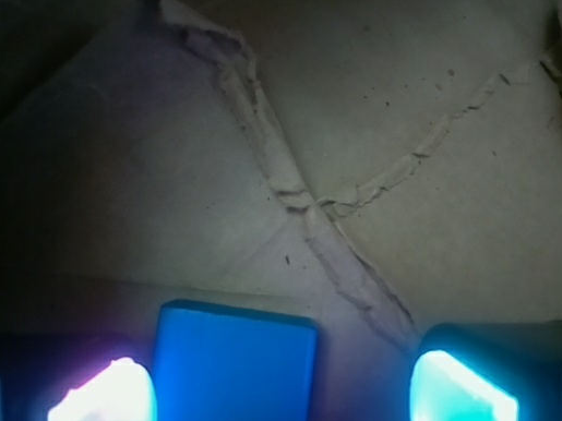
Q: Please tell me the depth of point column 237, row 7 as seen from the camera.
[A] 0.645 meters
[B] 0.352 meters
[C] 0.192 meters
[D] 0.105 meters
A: D
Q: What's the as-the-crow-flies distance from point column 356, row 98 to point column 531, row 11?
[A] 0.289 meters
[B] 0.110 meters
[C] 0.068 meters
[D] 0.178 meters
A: C
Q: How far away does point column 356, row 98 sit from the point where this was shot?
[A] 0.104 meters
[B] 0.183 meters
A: A
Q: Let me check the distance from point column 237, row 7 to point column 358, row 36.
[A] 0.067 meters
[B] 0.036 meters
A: B
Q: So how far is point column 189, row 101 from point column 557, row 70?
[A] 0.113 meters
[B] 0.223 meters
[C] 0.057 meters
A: A
